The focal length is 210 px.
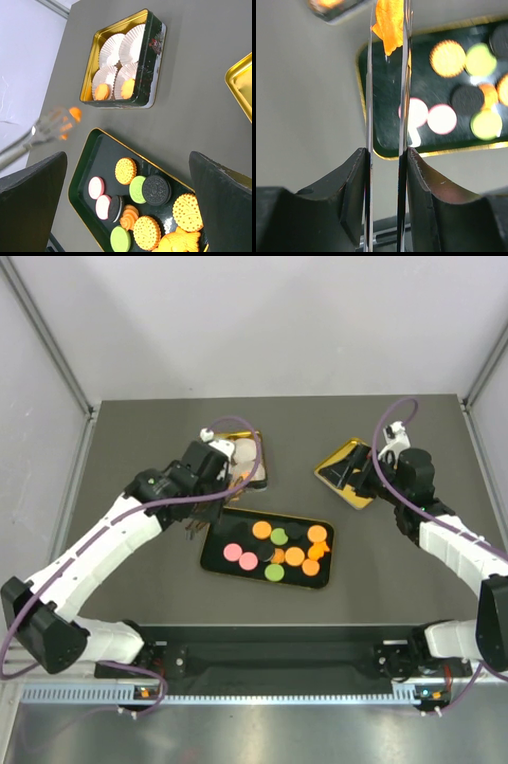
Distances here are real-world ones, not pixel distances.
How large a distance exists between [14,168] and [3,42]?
17.68 inches

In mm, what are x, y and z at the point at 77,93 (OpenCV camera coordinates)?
(-136, -92, 590)

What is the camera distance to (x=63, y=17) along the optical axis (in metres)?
0.811

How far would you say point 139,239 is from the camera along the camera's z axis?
0.317 meters

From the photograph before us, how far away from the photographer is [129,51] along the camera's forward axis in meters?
0.414

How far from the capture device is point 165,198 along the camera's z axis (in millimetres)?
297

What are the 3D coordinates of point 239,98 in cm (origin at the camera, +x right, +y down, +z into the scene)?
(14.8, -3.5, 26.2)

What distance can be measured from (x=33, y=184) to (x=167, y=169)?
259 millimetres

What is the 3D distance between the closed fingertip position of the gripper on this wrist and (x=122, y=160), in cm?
23.8

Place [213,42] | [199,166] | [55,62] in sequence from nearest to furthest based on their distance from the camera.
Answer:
[199,166] → [213,42] → [55,62]

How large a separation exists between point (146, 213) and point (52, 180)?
0.250m

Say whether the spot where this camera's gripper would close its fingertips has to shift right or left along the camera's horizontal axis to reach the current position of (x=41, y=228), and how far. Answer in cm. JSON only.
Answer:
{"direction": "left", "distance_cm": 4.6}

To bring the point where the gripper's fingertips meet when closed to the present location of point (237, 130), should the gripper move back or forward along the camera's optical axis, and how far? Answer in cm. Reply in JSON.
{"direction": "forward", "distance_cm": 11.5}

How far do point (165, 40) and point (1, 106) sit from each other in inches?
24.66

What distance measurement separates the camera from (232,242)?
0.280ft

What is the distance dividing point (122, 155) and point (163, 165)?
9.6cm

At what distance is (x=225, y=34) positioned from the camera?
0.303 m

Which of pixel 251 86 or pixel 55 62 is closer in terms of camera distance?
pixel 251 86

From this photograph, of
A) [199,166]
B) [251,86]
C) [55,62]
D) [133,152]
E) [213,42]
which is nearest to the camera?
[199,166]

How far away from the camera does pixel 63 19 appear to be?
815 mm

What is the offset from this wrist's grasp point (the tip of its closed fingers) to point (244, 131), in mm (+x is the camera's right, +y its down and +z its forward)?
(150, -14, 108)

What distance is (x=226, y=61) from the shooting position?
29.3cm

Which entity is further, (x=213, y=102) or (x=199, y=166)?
(x=213, y=102)

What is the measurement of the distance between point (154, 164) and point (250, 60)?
197 millimetres

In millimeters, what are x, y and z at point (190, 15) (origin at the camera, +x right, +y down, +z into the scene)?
(114, -194, 357)

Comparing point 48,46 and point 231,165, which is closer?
point 231,165

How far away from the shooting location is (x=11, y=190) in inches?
3.20
